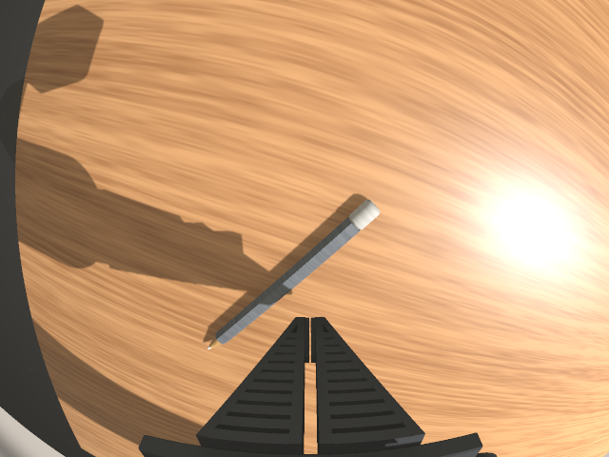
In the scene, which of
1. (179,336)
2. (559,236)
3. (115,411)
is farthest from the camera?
(115,411)

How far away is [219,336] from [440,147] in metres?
0.149

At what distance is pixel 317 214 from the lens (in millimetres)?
139

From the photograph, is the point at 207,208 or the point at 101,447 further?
the point at 101,447

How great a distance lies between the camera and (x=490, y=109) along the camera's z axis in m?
0.116

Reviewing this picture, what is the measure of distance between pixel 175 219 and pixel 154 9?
0.358ft

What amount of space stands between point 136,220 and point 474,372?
23.0 cm

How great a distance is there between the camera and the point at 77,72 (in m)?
0.120

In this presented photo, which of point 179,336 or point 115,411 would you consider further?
point 115,411

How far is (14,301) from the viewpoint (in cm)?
137.4

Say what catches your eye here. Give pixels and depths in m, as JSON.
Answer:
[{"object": "pencil", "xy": [299, 271], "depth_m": 0.140}]

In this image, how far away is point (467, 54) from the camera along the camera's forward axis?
10.9cm

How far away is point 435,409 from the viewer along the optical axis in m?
0.180

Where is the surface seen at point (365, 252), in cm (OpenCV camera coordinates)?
(2.9, 1.2, 14.3)

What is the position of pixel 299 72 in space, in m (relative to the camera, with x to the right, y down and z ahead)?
(-0.002, -0.067, 0.118)

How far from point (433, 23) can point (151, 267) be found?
0.622 feet

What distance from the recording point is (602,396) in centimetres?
18.3

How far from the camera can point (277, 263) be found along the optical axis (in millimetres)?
148
